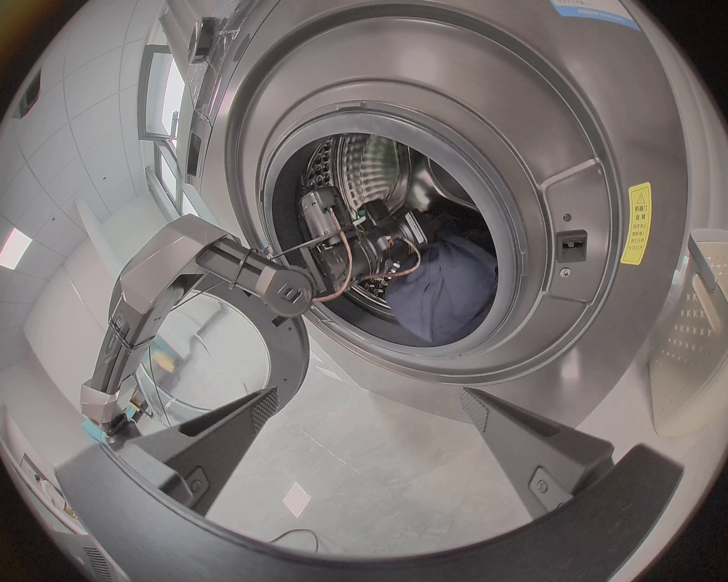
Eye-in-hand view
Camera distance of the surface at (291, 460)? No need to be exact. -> Somewhere near 0.51 meters.
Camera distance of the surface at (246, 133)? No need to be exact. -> Somewhere near 0.16 meters.
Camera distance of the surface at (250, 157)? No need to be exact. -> Somewhere near 0.19 meters.
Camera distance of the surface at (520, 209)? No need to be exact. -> Somewhere near 0.10 meters.
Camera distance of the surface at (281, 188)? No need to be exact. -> Somewhere near 0.21 meters.
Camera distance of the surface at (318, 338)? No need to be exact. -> Somewhere near 0.48 meters.
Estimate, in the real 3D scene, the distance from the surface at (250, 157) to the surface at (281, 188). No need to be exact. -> They're about 0.05 meters apart.
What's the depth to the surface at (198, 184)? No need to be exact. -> About 0.28 meters from the camera.
